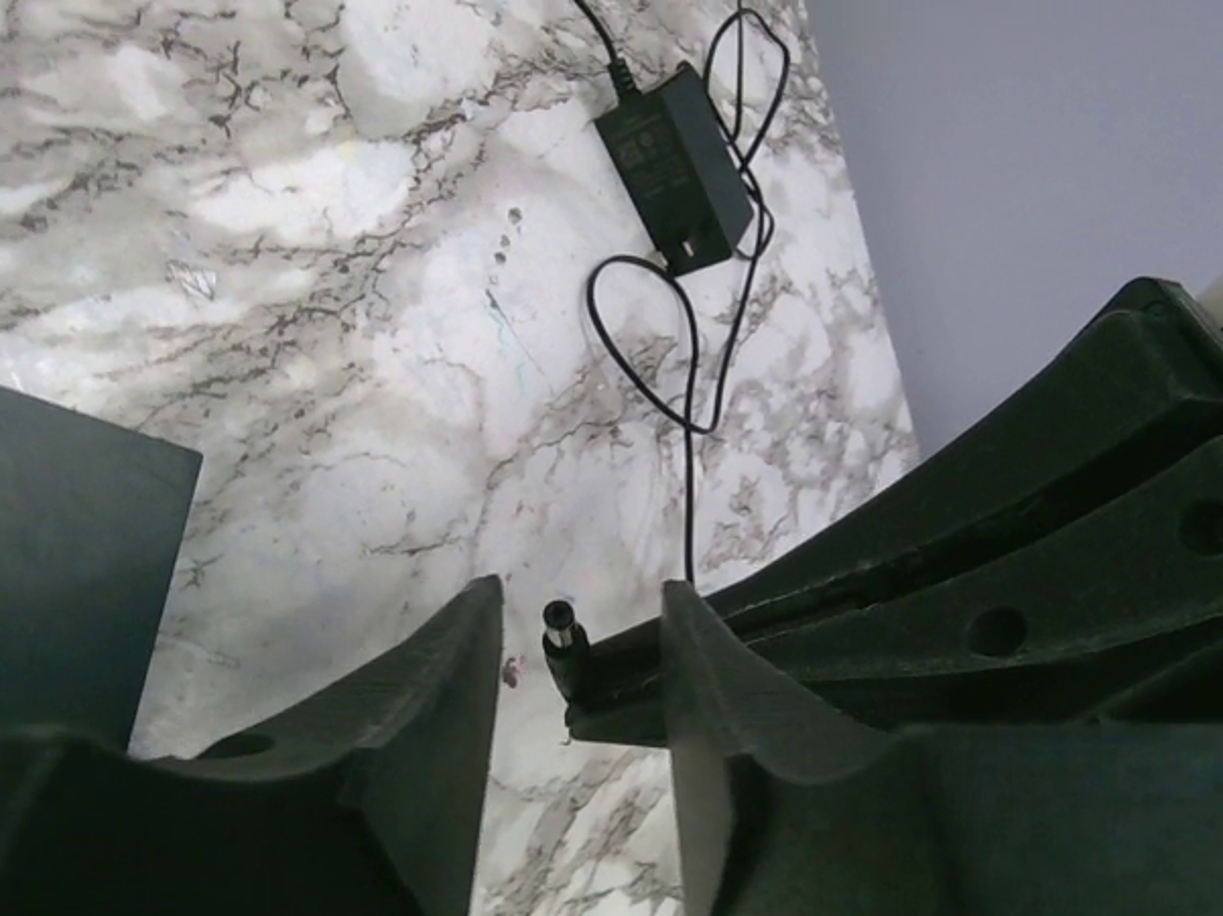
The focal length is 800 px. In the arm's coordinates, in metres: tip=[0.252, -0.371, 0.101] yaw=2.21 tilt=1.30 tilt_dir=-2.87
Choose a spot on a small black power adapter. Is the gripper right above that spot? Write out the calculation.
Small black power adapter: pixel (665, 143)
Spot straight below the gripper: (316, 623)
Error right in the image ≈ 0.114 m
Error up in the image ≈ 0.197 m
Image right, in the arm's axes = (cos(yaw), sin(yaw)) = (cos(2.21), sin(2.21)) = (-0.597, 0.803)
Image up, in the arm's axes = (-sin(yaw), cos(yaw)) = (-0.803, -0.597)
Move = error right · image right + error up · image up = 0.114 · (-0.597, 0.803) + 0.197 · (-0.803, -0.597) = (-0.226, -0.026) m
Goal = tip + move = (0.252, -0.371) + (-0.226, -0.026) = (0.026, -0.397) m
Distance to move = √((-0.226)² + (-0.026)²) = 0.227 m
Lined up (within 0.02 m)? 0.227 ≥ 0.02, so no
